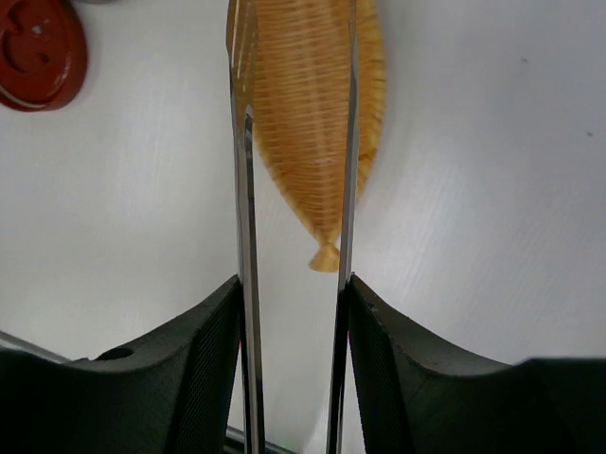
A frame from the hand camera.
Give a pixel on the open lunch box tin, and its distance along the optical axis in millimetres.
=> I don't see any open lunch box tin in this image.
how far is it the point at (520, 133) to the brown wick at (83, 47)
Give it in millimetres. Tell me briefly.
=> I can't find the brown wick in this picture.
